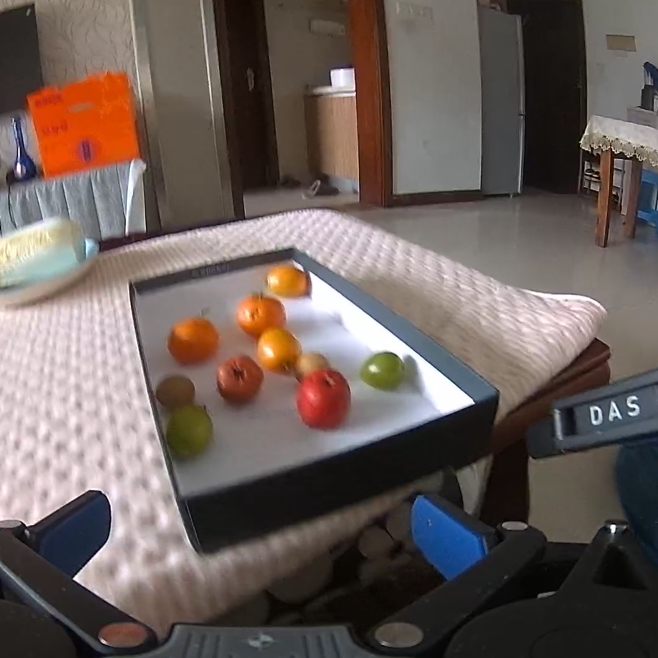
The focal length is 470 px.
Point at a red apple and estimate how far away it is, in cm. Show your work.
Location: (323, 397)
Endpoints: (323, 368), (323, 430)
Size in the image = 430 − 368 = 62 px
True size ≈ 3.6 cm
Distance = focal length × true size ÷ size in the image = 470 × 3.6 ÷ 62 = 27.3 cm
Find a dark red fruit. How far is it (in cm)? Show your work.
Location: (239, 379)
Endpoints: (222, 397), (256, 362)
Size in the image = √((256 − 222)² + (397 − 362)²) = 49 px
True size ≈ 3.1 cm
Distance = focal length × true size ÷ size in the image = 470 × 3.1 ÷ 49 = 29.7 cm
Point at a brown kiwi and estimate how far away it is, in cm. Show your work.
Location: (175, 391)
Endpoints: (156, 398), (194, 385)
Size in the image = √((194 − 156)² + (398 − 385)²) = 40 px
True size ≈ 2.7 cm
Distance = focal length × true size ÷ size in the image = 470 × 2.7 ÷ 40 = 31.7 cm
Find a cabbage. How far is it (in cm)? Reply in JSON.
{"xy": [24, 260], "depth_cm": 53.7}
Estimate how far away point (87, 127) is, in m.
1.53
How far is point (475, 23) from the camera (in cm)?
214.8
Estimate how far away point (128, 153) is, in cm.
164.4
